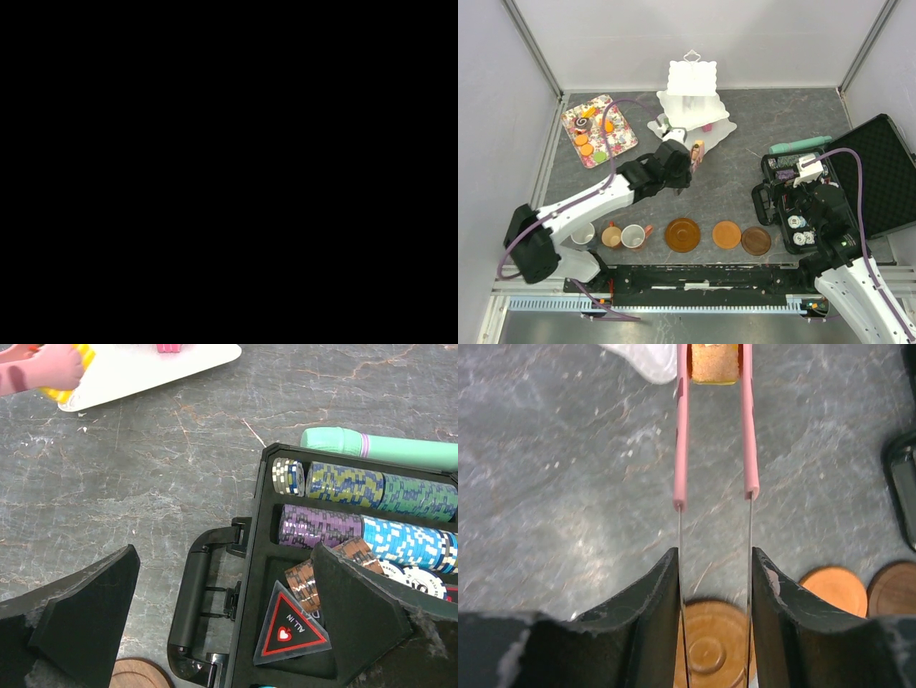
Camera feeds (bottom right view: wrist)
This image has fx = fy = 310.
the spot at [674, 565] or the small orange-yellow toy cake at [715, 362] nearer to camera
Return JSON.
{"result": "spot at [674, 565]"}
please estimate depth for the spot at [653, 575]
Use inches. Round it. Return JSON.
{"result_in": 4}
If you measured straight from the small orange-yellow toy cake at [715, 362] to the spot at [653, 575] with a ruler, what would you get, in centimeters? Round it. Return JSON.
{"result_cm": 11}
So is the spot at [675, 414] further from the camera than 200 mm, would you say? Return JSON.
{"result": true}
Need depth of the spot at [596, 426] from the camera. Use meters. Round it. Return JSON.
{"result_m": 0.27}
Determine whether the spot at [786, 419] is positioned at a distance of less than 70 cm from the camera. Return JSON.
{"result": true}
